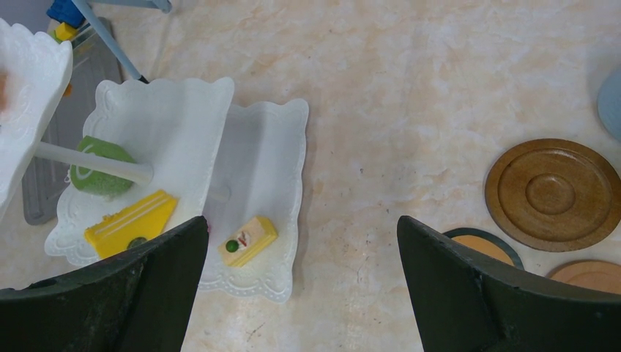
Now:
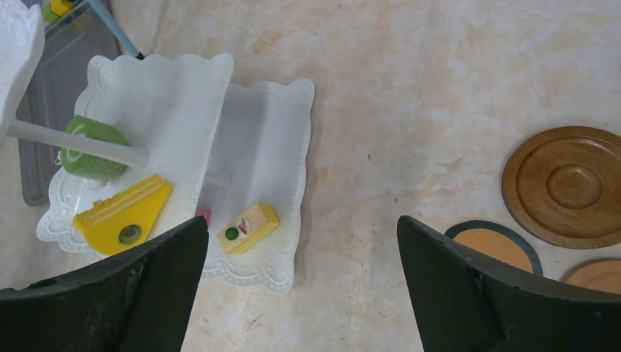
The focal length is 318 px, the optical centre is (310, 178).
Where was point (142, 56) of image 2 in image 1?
[145, 80]
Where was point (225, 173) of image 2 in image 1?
[224, 188]
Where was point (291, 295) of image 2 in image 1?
[289, 304]
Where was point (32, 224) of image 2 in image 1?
[33, 242]
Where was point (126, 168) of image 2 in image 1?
[132, 184]
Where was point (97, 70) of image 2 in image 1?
[104, 94]
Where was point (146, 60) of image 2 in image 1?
[151, 84]
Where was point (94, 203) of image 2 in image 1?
[104, 217]
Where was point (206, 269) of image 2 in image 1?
[206, 280]
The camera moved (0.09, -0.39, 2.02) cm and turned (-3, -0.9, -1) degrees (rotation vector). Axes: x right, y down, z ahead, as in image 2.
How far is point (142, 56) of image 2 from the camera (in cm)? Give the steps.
In image 1: (145, 80)
Lens distortion: small
Without the rotation = (145, 80) rotated by (3, 0.9, 1) degrees = (150, 59)
Disparity in x = 150 − 142 = 8 px, too small to triangulate
Depth ≈ 49.5 cm
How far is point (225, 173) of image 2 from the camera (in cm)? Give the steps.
In image 1: (224, 188)
Lens distortion: small
Without the rotation = (224, 188) rotated by (3, 0.9, 1) degrees = (229, 170)
Disparity in x = 229 − 225 = 4 px, too small to triangulate
Depth ≈ 41.1 cm
